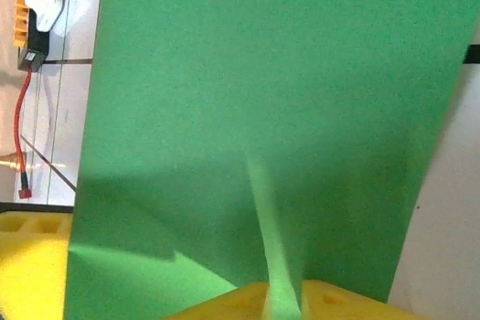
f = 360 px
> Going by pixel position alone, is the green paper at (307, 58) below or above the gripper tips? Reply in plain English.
In the photo, the green paper at (307, 58) is above the gripper tips.
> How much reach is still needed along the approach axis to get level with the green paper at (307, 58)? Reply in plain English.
The approach-axis offset between the TCP and the green paper at (307, 58) is 31 mm.
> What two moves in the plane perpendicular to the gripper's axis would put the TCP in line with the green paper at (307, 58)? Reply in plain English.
To line the gripper up with the green paper at (307, 58) in its own frame, it should move 6 mm to the right and 55 mm up.
